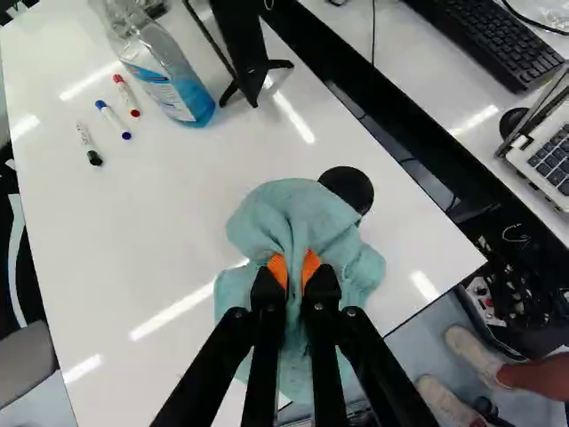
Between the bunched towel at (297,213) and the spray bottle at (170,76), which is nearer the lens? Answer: The bunched towel
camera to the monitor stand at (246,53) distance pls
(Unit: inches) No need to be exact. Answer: 11 inches
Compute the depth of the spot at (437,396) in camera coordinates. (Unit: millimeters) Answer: 835 millimeters
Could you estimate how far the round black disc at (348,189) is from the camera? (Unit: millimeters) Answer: 323 millimeters
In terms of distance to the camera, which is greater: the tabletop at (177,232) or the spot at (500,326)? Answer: The spot at (500,326)
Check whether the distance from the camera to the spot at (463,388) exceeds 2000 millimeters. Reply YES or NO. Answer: NO
